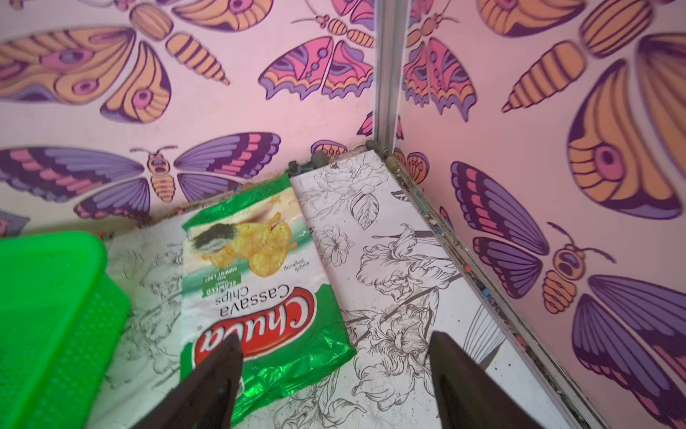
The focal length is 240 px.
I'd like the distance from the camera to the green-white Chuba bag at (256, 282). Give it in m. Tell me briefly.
From the lens, the green-white Chuba bag at (256, 282) is about 0.322 m away.

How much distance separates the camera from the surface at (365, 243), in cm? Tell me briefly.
The surface at (365, 243) sits 34.6 cm from the camera.

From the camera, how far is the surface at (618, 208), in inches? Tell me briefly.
From where the picture was taken, the surface at (618, 208) is about 7.1 in away.

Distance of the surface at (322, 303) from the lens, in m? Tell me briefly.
The depth of the surface at (322, 303) is 0.288 m.

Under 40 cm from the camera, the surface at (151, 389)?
Yep

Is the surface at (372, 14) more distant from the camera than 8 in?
Yep

